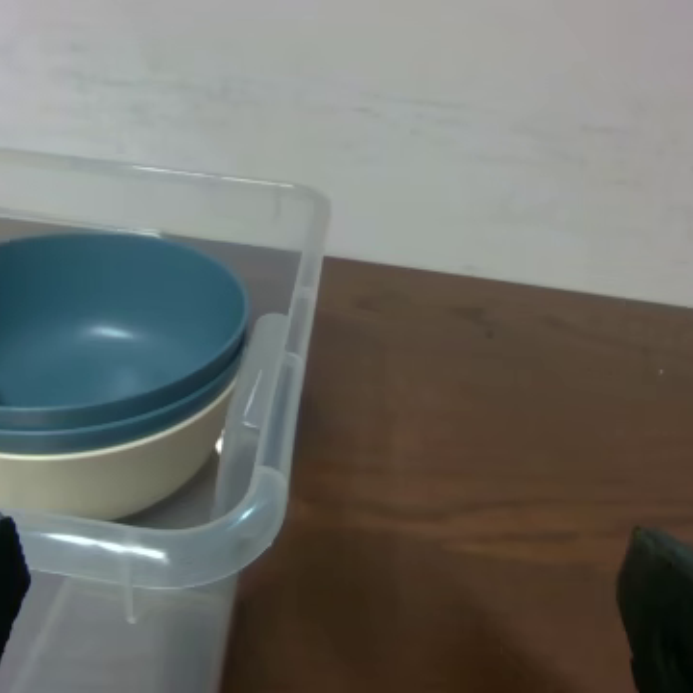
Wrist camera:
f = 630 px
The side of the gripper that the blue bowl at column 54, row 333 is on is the left.
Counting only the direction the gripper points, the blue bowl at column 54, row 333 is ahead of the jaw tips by 9.9 inches.
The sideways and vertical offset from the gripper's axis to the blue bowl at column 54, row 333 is 5.8 inches left and 2.8 inches down.
